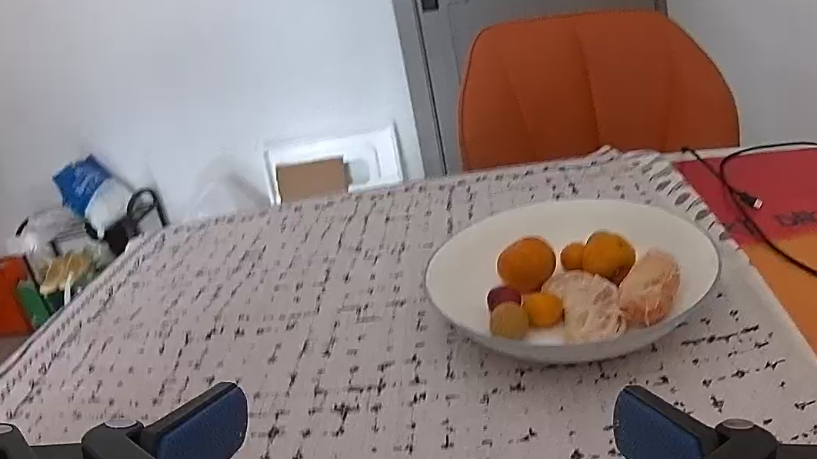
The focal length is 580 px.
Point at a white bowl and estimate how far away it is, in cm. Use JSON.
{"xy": [459, 279], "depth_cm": 42.1}
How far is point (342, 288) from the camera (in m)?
0.484
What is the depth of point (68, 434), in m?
0.352
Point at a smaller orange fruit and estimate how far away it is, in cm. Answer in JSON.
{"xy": [545, 310], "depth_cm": 37.3}
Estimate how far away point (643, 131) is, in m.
0.916
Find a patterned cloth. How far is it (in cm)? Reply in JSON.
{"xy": [387, 432], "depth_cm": 32.2}
